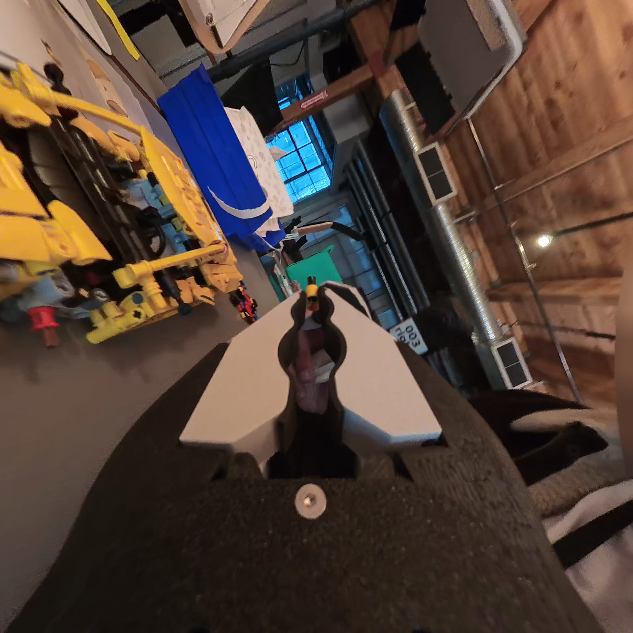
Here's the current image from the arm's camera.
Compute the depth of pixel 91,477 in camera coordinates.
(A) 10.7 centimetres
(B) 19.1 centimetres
A
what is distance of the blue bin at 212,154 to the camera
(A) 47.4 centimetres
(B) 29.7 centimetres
A
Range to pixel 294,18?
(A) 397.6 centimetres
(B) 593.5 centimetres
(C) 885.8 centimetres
A
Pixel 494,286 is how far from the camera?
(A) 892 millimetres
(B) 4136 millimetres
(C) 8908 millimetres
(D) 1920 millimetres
B
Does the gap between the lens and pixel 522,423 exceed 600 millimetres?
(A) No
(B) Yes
A
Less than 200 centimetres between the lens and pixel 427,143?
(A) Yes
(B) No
B
